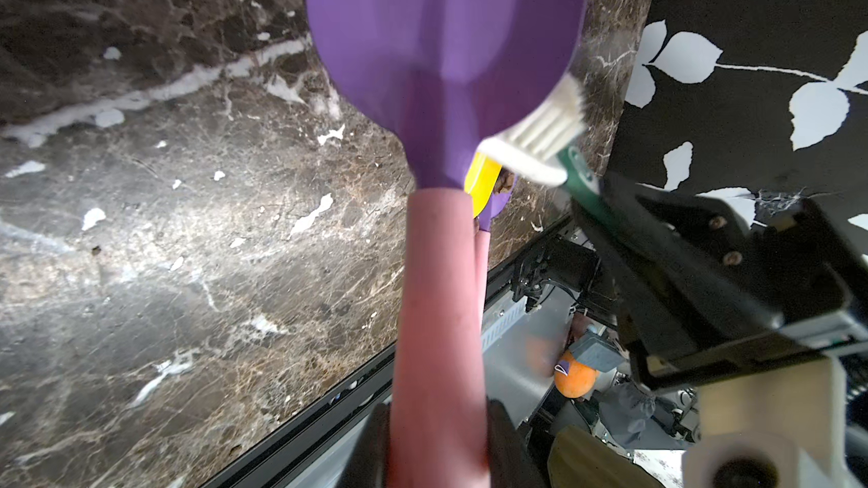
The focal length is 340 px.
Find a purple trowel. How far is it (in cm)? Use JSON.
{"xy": [447, 9], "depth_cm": 9.0}
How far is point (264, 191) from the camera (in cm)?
17.6
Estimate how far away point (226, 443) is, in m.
0.207
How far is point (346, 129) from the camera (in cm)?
20.1
